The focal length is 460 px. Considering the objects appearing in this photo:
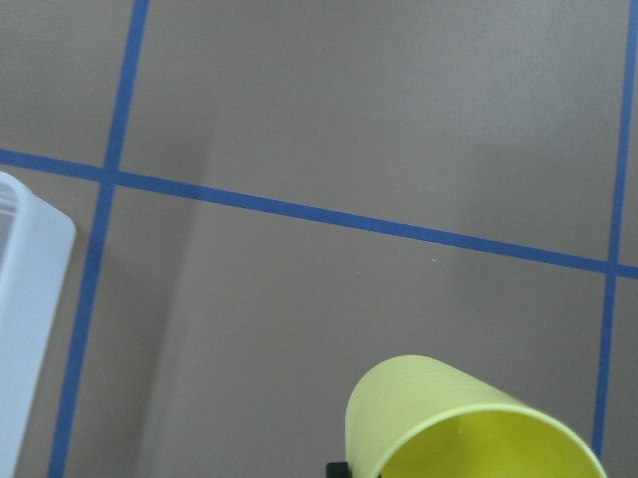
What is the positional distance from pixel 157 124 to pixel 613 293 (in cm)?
39.1

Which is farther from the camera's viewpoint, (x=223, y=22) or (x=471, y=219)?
(x=471, y=219)

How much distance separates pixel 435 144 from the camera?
368 mm

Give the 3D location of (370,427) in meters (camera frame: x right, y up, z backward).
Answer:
(0.018, -0.067, -0.167)

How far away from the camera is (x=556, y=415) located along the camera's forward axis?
375 mm

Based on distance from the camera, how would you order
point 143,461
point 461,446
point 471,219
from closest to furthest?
point 461,446 < point 143,461 < point 471,219

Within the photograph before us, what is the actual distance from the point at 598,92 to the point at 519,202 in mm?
127

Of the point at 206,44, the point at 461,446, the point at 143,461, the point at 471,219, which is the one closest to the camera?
the point at 461,446

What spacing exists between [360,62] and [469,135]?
105 mm

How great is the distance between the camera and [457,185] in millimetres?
370

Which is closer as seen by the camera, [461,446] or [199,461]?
[461,446]

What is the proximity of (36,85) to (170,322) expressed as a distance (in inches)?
7.33

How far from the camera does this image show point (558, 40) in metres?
0.395

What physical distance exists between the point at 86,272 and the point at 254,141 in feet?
0.489

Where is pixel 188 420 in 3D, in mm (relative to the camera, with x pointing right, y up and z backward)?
(-90, -124, -320)

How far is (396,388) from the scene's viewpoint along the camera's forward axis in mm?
182

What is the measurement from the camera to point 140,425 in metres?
0.314

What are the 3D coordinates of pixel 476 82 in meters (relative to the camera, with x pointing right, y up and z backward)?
(0.128, 0.130, -0.378)

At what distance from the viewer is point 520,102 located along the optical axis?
0.385 metres

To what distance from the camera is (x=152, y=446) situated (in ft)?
1.032

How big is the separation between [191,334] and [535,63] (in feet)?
1.157

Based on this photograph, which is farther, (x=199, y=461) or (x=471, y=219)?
(x=471, y=219)

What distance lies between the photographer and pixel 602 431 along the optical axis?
15.08 inches
